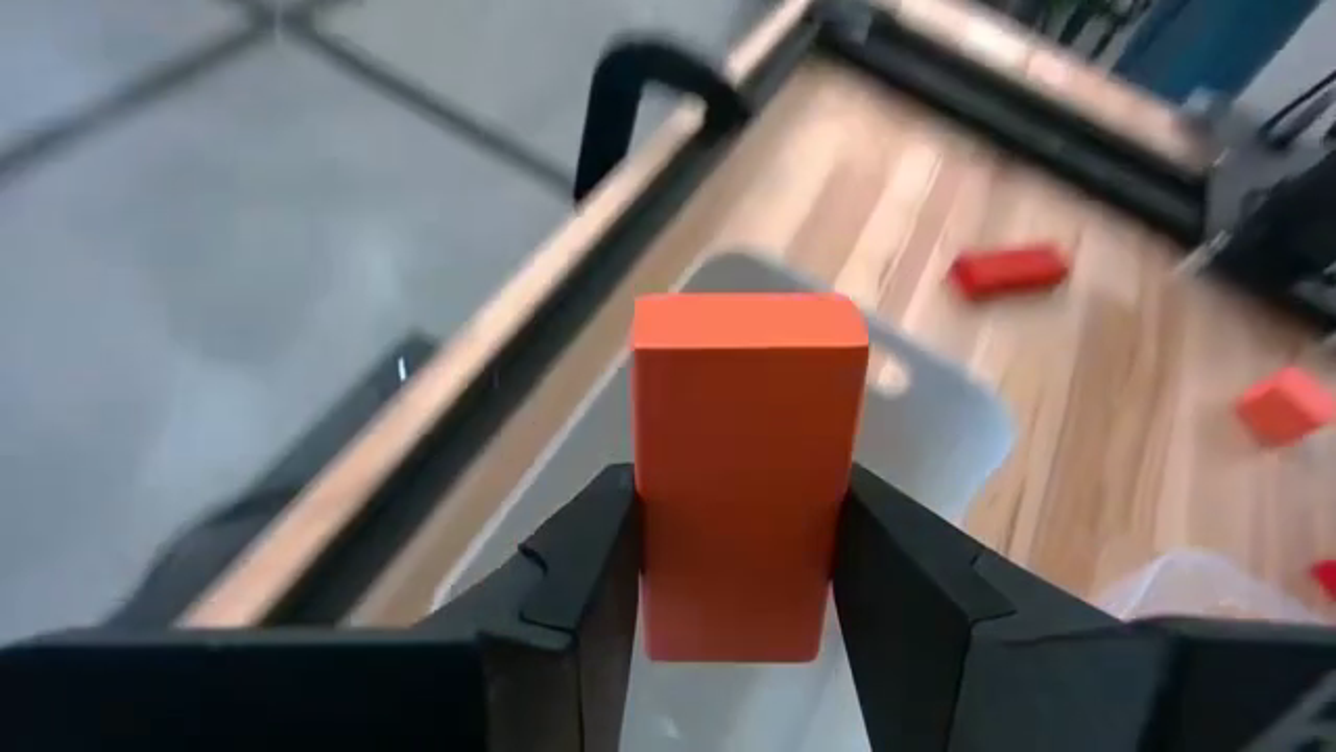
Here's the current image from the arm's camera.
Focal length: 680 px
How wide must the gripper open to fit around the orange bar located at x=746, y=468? roughly 1.1 inches
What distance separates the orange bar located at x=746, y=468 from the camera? roughly 3.5 inches
